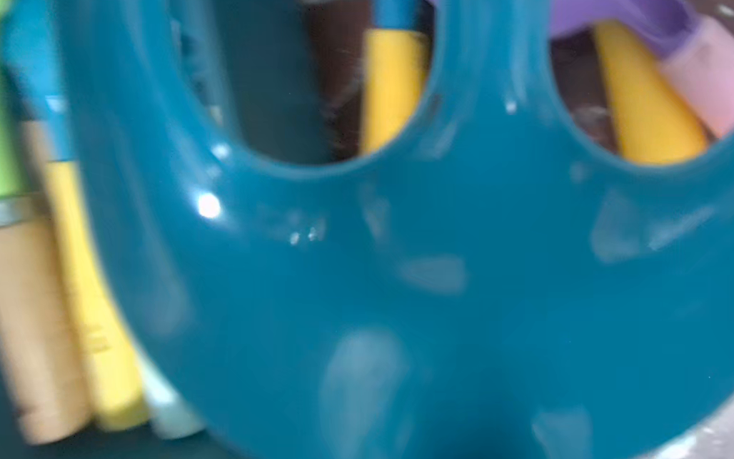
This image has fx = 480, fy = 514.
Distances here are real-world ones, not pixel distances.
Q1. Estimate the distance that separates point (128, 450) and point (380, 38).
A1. roughly 174 mm

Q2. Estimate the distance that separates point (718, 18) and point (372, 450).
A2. roughly 154 mm

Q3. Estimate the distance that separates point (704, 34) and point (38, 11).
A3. roughly 205 mm

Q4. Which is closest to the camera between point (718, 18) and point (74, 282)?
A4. I'd say point (718, 18).

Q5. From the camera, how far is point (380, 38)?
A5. Maybe 148 mm.

